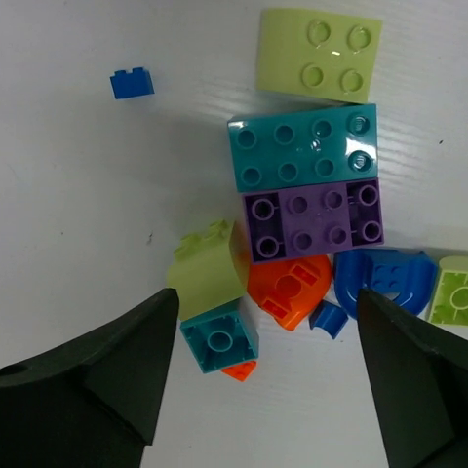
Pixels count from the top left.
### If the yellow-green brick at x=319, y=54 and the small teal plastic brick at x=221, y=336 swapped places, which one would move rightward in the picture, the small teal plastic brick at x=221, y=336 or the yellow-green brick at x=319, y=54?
The small teal plastic brick

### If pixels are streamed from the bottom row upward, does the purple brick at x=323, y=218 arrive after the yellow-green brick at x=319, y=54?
No

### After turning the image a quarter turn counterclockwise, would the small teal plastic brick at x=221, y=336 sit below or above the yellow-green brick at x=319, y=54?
Below

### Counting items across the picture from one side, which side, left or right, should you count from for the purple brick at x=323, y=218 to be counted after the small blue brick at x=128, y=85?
Left

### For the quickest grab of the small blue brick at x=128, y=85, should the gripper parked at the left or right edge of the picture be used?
Left

